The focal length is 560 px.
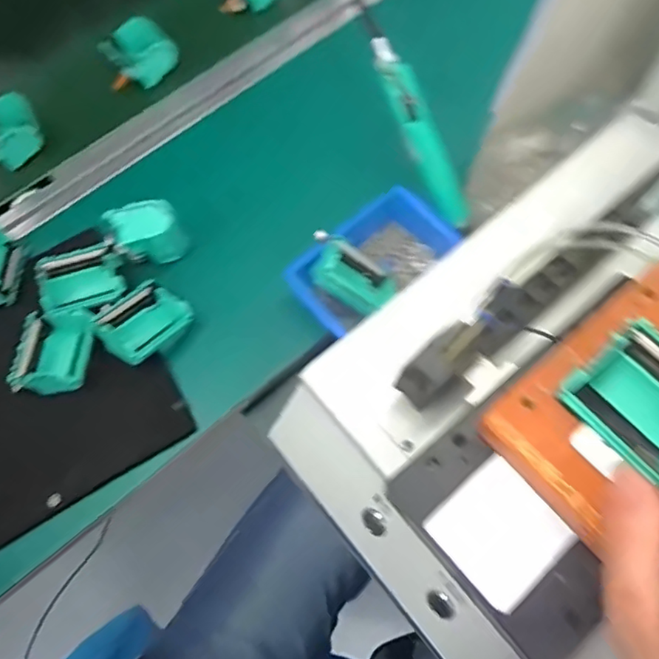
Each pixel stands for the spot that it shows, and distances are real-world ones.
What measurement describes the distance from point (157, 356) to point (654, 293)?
40.1 cm

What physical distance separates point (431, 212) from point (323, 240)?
12.0 centimetres

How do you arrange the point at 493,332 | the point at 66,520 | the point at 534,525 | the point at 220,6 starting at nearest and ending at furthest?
the point at 534,525
the point at 493,332
the point at 66,520
the point at 220,6

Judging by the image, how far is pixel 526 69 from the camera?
1.656 feet

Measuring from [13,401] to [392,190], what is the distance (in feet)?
1.31

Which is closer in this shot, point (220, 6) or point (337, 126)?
point (337, 126)

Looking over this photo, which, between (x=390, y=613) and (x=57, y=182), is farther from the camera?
(x=390, y=613)

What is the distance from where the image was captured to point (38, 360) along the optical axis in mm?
511

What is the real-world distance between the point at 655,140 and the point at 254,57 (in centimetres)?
45.5

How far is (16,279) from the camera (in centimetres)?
55.8

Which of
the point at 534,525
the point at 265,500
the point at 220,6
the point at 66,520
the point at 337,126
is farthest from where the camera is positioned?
the point at 220,6

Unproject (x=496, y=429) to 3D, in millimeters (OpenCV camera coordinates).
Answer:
(87, 52, 295)

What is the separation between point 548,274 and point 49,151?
0.56m

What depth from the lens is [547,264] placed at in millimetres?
410

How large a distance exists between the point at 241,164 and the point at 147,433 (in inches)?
12.38

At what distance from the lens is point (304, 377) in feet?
1.36

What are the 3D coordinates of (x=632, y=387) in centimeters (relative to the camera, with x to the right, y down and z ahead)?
(16.4, 3.1, 30.5)

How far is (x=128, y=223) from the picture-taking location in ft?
1.70

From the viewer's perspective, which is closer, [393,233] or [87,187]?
[393,233]

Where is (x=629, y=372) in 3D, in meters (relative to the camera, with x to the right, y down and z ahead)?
(0.162, 0.023, 0.305)

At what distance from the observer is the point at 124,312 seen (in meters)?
0.53

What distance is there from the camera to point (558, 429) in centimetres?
29.3

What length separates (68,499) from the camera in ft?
1.61
